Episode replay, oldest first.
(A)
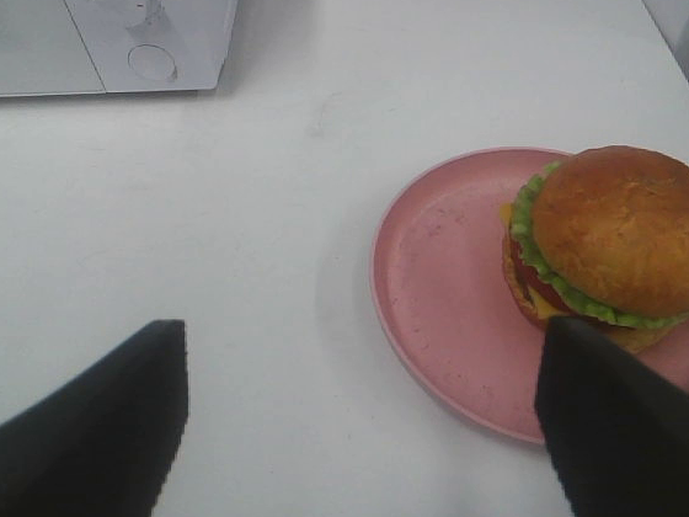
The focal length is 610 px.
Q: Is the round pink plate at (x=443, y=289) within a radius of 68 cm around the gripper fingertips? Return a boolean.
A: true
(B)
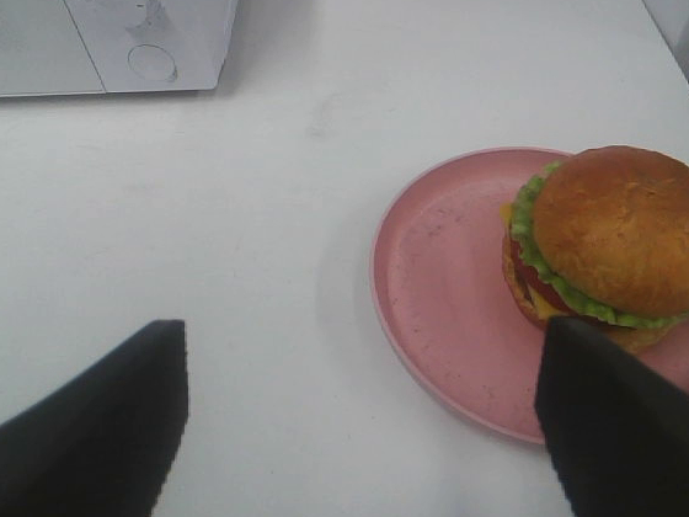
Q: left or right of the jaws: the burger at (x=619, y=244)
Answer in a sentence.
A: I'm going with right.
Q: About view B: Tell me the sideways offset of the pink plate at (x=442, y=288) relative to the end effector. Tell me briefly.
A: Maybe 5.6 cm right.
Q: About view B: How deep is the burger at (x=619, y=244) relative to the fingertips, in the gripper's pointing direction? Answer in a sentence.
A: It's 15.6 cm.
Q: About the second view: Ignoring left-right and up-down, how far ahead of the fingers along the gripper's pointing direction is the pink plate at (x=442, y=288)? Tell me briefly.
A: Around 24.5 cm forward.
